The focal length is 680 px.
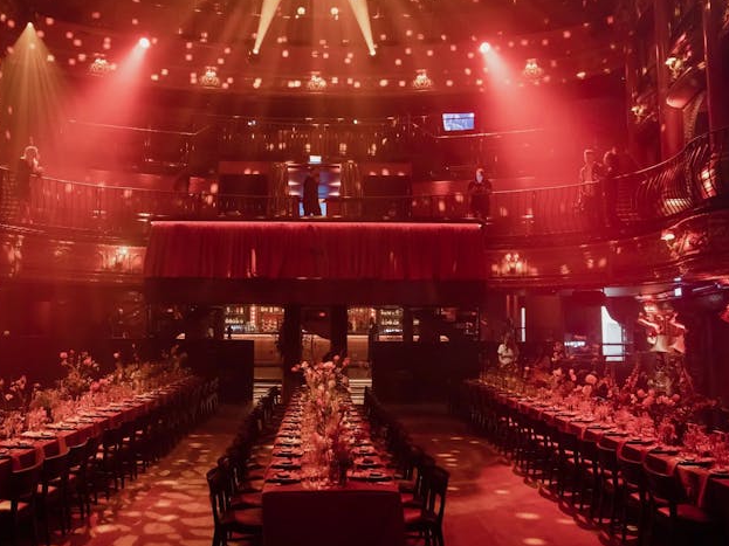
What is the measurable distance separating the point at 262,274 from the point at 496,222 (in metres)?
5.11

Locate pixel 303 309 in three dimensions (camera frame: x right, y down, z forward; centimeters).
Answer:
(-157, 93, 1745)

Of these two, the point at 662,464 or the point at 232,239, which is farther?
the point at 232,239

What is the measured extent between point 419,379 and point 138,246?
740 centimetres

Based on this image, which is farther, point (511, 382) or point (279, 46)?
point (279, 46)

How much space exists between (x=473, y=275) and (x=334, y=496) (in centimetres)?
695

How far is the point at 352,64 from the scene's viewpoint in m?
18.1

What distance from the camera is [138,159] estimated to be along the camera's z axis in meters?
17.7

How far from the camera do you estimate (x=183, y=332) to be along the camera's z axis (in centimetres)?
1680

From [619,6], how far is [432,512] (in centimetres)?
1292

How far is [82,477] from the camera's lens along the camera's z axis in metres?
6.52

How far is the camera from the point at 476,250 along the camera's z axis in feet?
37.5

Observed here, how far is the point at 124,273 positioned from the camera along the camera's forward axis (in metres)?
12.4

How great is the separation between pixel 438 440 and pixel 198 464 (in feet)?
13.9

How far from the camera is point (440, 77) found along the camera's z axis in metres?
17.9

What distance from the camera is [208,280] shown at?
35.8ft

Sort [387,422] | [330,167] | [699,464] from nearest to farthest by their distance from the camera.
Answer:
[699,464]
[387,422]
[330,167]

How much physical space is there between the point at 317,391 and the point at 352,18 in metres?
14.5

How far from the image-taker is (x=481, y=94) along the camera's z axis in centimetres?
1795

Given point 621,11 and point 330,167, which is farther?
point 330,167

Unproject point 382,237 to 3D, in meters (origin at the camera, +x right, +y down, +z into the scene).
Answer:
(0.28, -0.58, 11.21)

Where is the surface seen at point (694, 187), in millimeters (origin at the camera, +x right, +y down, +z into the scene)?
(4038, -1054, 8660)

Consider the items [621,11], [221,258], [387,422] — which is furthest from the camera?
[621,11]
